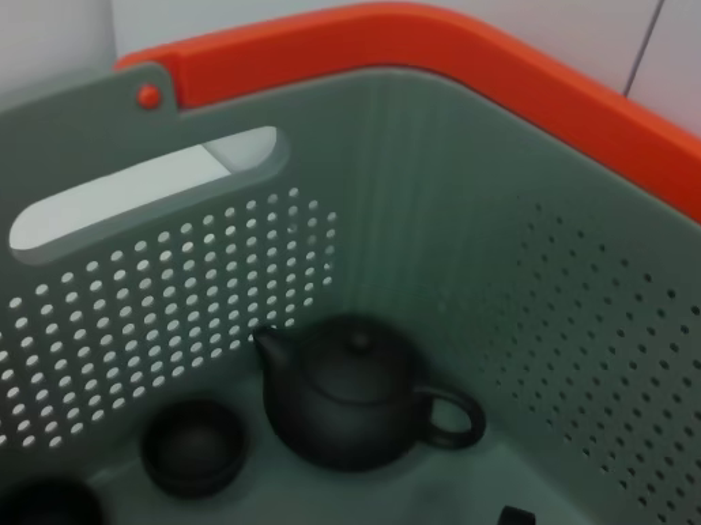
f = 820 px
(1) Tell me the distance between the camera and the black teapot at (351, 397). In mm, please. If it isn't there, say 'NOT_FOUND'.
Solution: 379 mm.
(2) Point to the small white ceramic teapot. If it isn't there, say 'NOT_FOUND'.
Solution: NOT_FOUND
